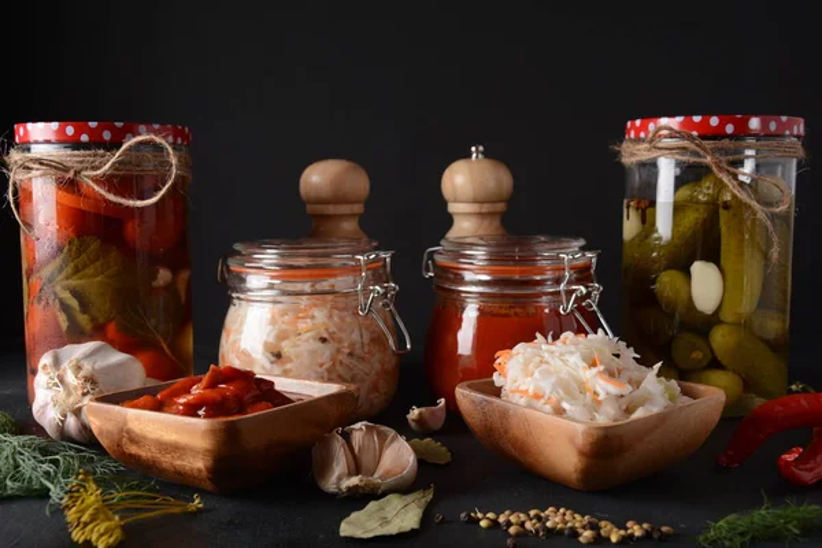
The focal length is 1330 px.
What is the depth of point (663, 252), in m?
0.676
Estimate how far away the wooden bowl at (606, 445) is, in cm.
55.3
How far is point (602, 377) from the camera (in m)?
0.569
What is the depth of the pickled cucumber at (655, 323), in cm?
69.1
